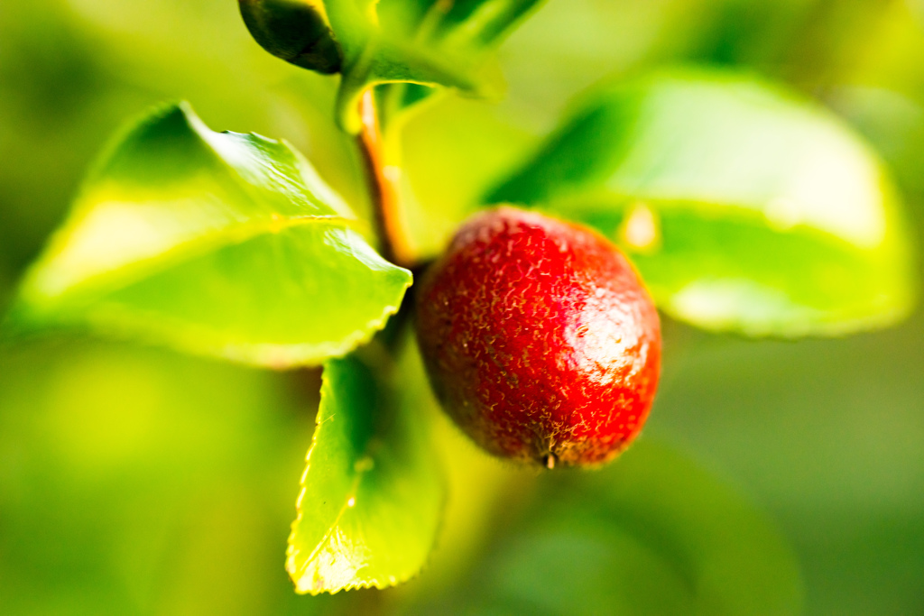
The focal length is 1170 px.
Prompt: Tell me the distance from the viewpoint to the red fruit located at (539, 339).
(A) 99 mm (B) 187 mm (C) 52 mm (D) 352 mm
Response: A

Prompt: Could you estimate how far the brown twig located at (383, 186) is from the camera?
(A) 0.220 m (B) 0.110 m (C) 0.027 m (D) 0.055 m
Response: B

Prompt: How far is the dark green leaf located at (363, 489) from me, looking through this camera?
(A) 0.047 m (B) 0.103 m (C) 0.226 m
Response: B

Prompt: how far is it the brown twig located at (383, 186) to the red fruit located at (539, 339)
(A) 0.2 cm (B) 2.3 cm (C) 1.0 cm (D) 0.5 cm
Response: B

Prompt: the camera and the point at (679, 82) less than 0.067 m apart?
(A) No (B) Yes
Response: A

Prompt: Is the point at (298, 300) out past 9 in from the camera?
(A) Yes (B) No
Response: B

